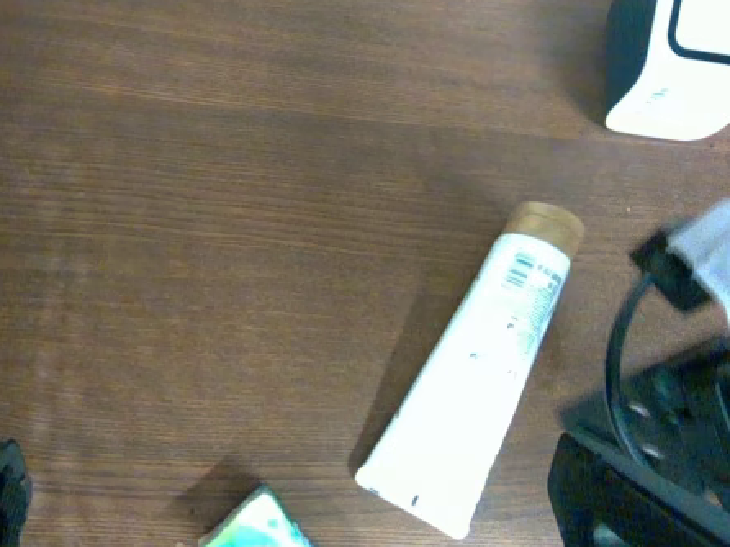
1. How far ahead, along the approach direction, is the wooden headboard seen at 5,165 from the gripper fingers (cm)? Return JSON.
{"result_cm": null}
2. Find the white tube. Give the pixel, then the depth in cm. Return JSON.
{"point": [468, 393], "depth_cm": 32.7}
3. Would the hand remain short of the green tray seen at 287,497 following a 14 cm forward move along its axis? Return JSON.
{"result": null}
